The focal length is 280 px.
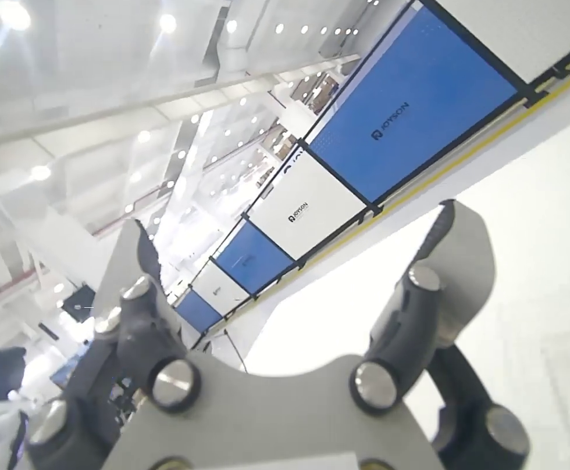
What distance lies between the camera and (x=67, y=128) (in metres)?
5.28

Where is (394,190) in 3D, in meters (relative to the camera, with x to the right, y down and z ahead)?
(1.069, -0.455, 2.496)

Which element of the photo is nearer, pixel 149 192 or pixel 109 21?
pixel 109 21

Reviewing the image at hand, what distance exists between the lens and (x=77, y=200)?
657.3 cm

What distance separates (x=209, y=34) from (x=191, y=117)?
223.7 centimetres

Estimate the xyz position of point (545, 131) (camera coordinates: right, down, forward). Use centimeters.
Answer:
(142.1, -57.2, 136.7)

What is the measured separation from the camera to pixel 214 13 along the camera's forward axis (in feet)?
19.70

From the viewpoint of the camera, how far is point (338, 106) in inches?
87.08

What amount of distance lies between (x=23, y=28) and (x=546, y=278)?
274.15 inches

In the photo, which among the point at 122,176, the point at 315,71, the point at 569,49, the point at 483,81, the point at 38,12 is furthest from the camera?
the point at 315,71

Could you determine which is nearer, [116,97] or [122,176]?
[116,97]

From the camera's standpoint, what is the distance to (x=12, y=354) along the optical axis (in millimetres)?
1448

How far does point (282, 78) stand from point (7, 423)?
954.6cm

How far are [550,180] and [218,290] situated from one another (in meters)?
4.67

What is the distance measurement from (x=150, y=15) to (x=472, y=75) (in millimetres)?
6521

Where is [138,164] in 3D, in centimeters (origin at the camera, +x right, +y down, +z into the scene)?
(-411.3, -207.4, 720.4)

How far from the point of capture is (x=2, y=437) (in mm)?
1190

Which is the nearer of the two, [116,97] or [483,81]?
[483,81]

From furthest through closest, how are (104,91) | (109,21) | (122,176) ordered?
(122,176) → (104,91) → (109,21)

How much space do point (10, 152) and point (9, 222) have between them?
1377mm

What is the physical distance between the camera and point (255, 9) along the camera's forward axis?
21.471 feet

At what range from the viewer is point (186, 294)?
16.947 ft

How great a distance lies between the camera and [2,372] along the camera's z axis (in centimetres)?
140.1
